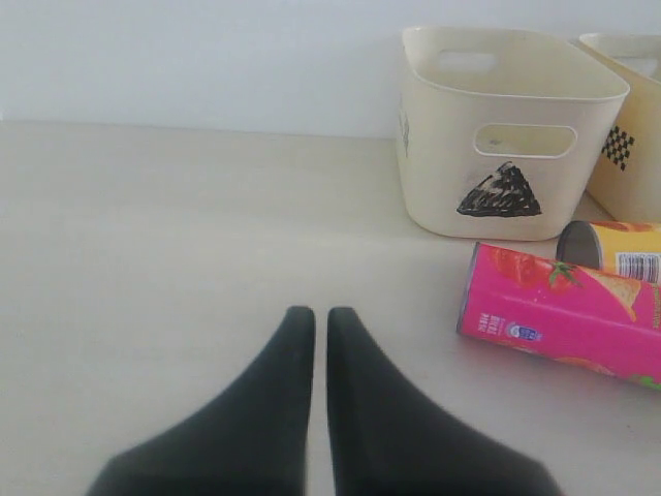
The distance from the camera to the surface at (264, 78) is 63.6 centimeters.
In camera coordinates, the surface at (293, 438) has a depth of 6.4 centimeters.
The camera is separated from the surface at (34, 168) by 56.0 centimeters.
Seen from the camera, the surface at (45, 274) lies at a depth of 41.4 centimeters.
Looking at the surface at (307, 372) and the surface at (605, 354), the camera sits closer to the surface at (307, 372).
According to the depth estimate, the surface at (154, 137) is 64.0 centimeters from the camera.
